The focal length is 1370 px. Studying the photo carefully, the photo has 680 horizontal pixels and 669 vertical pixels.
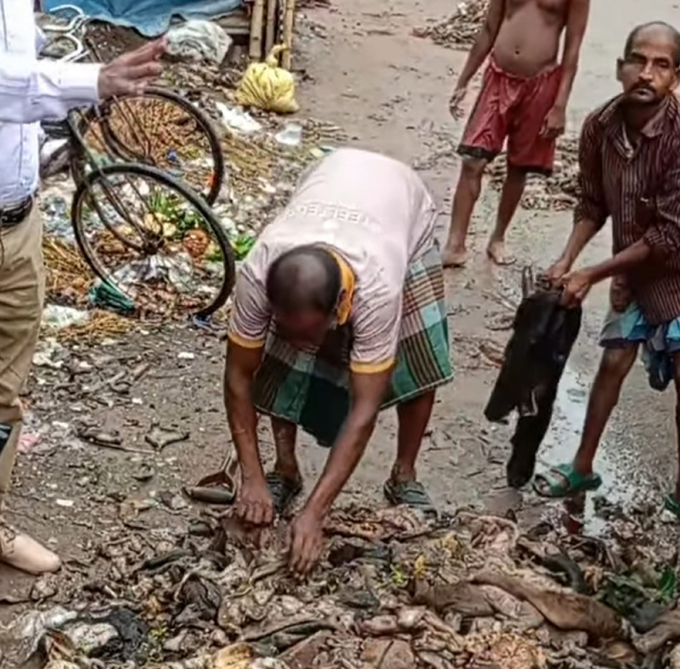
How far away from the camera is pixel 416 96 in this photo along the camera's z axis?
10.7 meters

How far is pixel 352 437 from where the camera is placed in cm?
405

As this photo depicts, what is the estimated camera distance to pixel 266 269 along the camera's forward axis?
3.93m

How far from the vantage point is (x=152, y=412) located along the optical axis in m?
5.89

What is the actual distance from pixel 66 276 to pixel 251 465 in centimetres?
284

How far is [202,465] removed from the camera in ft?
18.2

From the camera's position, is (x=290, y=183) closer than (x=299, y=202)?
No

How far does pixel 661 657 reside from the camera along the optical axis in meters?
3.91

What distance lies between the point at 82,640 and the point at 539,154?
4.20 metres

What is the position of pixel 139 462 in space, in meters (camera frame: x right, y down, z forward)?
(-0.81, 0.52, 5.50)

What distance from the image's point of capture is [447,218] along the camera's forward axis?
8352 mm

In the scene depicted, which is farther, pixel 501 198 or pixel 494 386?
pixel 501 198

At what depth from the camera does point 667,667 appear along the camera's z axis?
3.83 meters

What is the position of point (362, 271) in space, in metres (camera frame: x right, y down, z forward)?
(0.06, -0.18, 3.94)

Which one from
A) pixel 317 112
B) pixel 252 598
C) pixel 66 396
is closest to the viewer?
pixel 252 598

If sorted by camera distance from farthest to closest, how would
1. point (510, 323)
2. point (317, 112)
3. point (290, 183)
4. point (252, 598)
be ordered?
point (317, 112)
point (290, 183)
point (510, 323)
point (252, 598)

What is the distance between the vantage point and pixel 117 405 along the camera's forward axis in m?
5.91

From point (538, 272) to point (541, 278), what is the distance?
2410mm

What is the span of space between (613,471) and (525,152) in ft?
7.28

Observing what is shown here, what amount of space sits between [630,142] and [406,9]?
9.03 m

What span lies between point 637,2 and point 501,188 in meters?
6.13

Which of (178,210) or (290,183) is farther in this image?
(290,183)

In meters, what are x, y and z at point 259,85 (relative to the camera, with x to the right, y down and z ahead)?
(-0.56, -1.74, 9.52)
